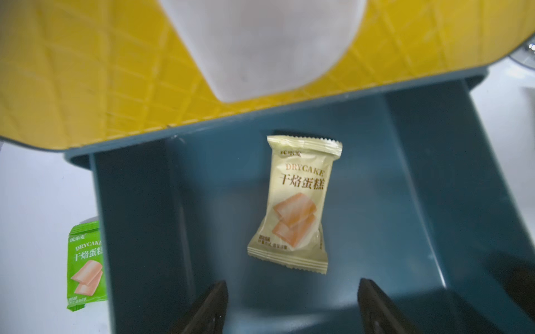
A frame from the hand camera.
[request] Tell the distance of the fingers tips to the green packet located at 86,280. Round it.
[reply] 0.21 meters
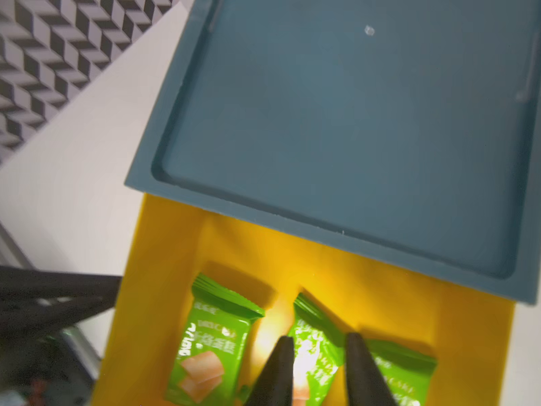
[request] Tell the distance of the fingers tips to the green cookie packet located at 405,367. Round it.
[reply] 0.11 meters
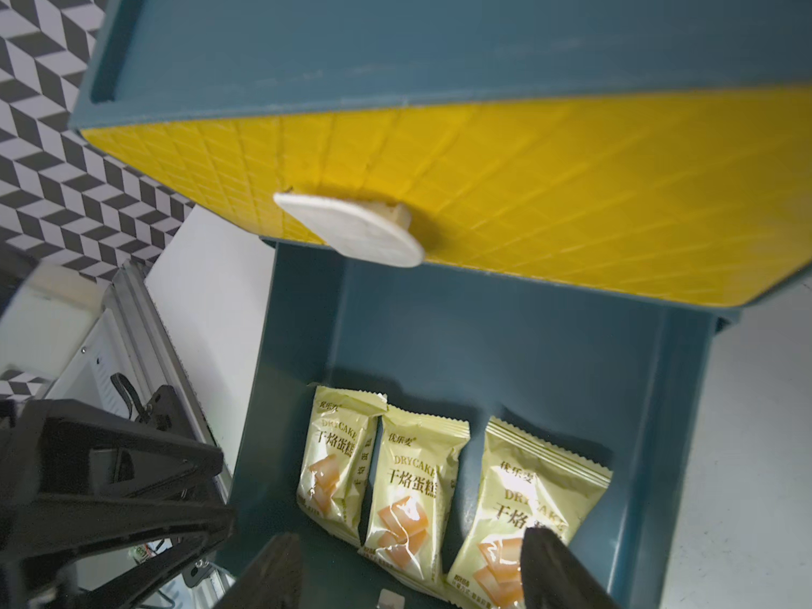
[request] Tell the distance of the fingers tips to the green packet located at 345,411. Round it.
[reply] 0.13 meters
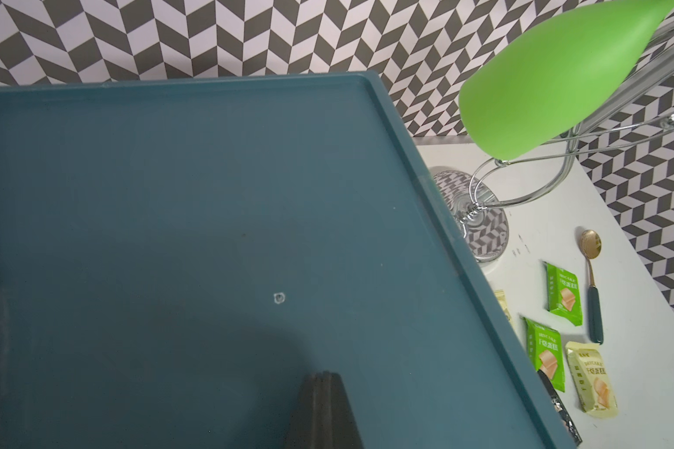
[request] Tell the distance of the fingers tips to the green packet located at 543,337. Round it.
[reply] 0.44 meters
